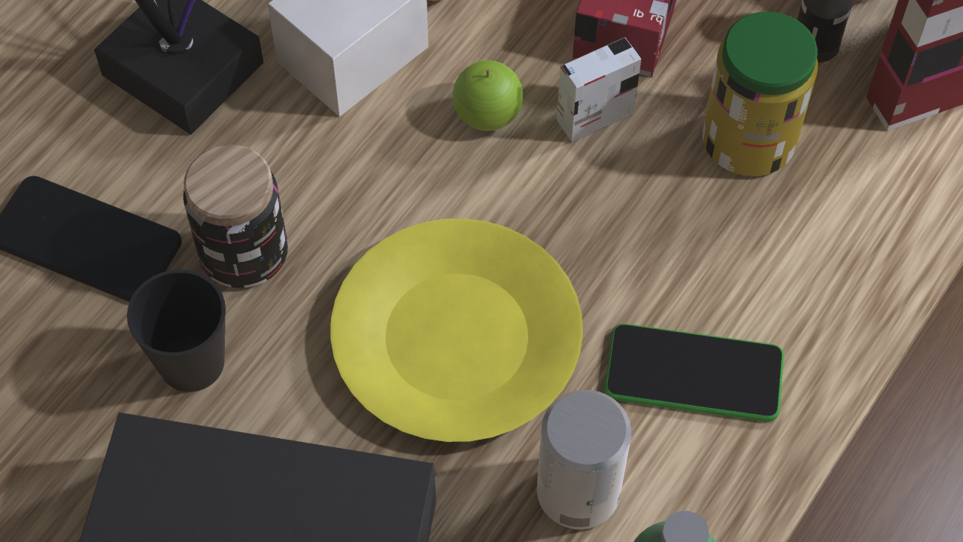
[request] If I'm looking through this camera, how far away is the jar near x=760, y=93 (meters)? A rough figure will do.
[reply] 1.4
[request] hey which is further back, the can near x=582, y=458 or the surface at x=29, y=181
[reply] surface at x=29, y=181
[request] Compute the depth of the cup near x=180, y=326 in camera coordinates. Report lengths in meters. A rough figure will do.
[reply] 1.5
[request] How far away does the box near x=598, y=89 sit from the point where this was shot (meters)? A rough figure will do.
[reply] 1.5
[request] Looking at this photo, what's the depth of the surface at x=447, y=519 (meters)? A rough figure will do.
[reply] 1.4
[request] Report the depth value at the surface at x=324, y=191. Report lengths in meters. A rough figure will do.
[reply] 1.5
